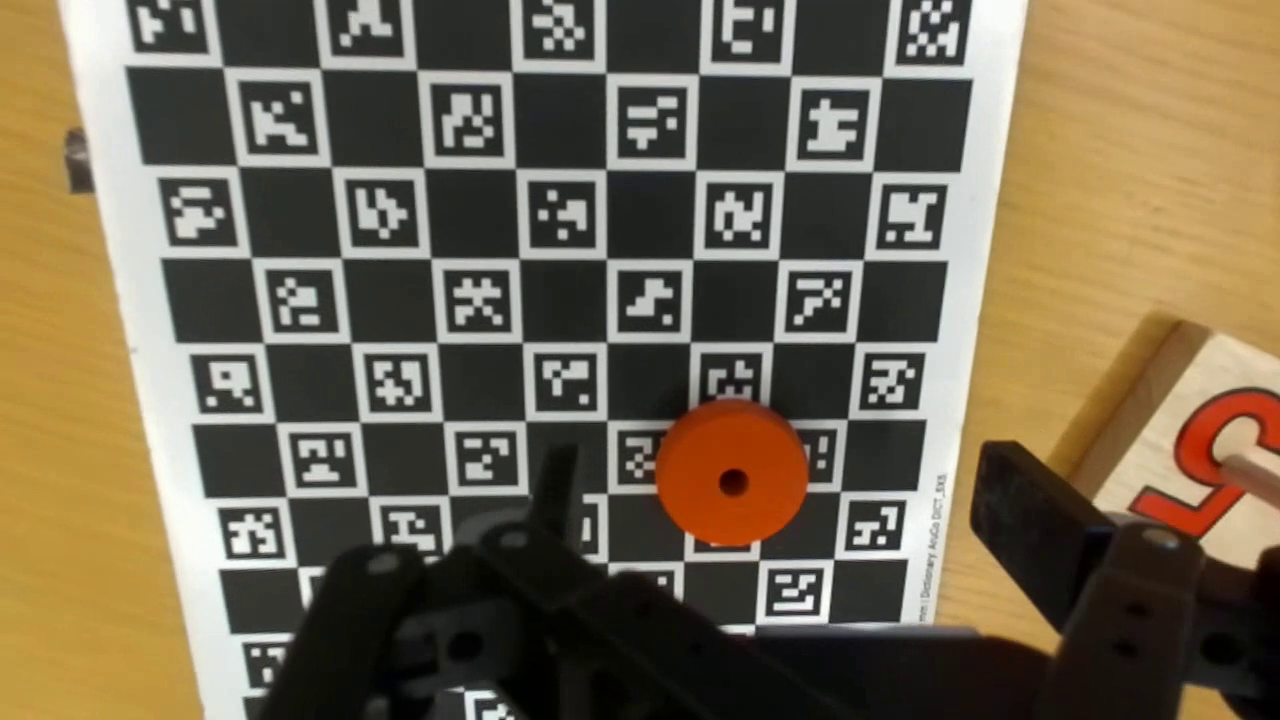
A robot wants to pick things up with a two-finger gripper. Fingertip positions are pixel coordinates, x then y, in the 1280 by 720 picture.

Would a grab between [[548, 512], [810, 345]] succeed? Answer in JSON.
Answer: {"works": false, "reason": "slips"}

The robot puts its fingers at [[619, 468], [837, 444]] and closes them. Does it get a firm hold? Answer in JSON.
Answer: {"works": true}

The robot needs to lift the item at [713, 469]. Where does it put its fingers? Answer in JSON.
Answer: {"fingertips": [[618, 505], [841, 429]]}

